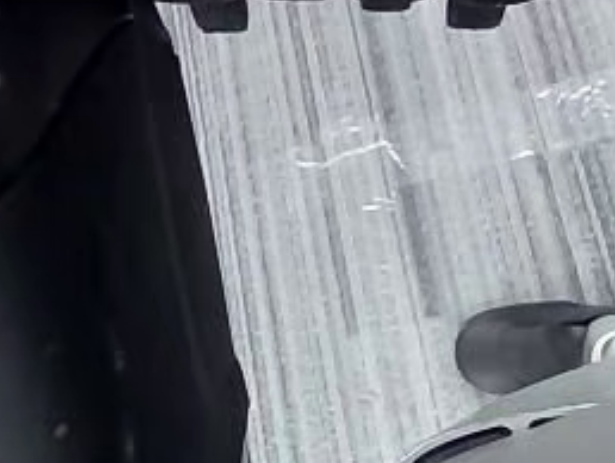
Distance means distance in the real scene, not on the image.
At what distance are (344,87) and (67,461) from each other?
1.905ft

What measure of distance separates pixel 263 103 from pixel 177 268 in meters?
0.58

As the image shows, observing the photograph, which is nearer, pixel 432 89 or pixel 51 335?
pixel 51 335

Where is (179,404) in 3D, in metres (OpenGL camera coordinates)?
(-0.011, -0.014, -0.062)

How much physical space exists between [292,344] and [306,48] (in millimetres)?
255

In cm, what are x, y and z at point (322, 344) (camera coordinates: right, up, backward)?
(1.4, -9.1, -60.1)

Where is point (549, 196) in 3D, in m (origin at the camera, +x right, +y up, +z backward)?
(0.189, 0.028, -0.567)

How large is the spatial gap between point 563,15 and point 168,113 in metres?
0.58

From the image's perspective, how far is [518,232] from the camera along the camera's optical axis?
57.1cm

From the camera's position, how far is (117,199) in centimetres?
5.3

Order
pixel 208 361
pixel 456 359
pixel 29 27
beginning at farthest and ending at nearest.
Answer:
pixel 456 359 > pixel 208 361 > pixel 29 27

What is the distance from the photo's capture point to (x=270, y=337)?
61.1 cm

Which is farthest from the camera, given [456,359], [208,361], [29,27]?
[456,359]

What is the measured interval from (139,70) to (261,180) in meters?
0.57

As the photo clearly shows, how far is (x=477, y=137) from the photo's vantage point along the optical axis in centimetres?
58.3

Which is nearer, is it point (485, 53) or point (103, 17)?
point (103, 17)

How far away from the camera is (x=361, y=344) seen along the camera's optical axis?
1.948ft

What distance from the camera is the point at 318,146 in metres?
0.61

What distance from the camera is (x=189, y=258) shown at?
0.06 m

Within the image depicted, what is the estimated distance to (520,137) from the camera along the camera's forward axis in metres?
0.57

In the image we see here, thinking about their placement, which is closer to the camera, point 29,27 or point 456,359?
point 29,27

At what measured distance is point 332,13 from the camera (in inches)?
24.41

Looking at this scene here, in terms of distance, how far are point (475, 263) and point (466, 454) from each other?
0.47 meters
